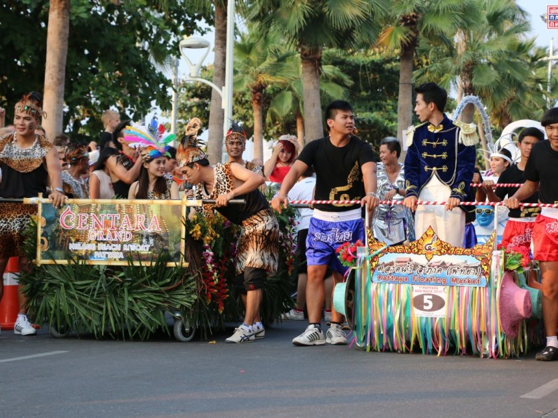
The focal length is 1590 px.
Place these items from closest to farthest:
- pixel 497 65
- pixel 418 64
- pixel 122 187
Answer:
pixel 122 187 < pixel 497 65 < pixel 418 64

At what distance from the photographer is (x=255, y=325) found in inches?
559

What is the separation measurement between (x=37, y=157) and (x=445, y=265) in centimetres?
444

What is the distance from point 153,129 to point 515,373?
547 centimetres

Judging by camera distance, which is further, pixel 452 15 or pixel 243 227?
pixel 452 15

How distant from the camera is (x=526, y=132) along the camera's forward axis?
53.6 ft

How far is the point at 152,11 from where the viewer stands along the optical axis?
35.7 metres

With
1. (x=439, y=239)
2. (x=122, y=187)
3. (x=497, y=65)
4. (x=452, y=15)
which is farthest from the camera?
(x=497, y=65)

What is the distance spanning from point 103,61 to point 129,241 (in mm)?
18278

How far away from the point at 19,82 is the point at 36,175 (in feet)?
55.1

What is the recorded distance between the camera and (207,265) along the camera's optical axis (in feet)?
45.2

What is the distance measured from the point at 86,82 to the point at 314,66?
7781 millimetres

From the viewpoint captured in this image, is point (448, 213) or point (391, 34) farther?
point (391, 34)

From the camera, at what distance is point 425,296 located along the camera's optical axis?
12.4 metres

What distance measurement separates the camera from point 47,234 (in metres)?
14.3

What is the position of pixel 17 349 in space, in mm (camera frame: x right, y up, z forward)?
(-2175, -1169, 13215)

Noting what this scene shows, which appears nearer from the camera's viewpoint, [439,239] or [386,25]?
[439,239]

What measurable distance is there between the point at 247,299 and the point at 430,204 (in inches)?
81.4

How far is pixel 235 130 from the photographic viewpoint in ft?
47.6

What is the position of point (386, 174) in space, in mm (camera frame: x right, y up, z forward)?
(1227, 395, 18120)

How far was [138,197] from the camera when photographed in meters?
14.8

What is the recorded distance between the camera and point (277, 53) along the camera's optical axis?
70.8 m

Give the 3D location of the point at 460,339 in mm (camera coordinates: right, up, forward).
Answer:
(1401, -1002, 12257)
